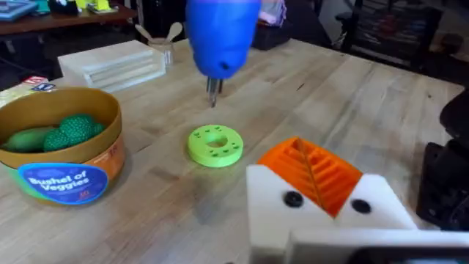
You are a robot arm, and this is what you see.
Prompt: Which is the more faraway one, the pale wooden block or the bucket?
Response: The pale wooden block.

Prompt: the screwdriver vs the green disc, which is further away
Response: The green disc.

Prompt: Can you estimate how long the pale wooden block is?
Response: 22.1 centimetres.

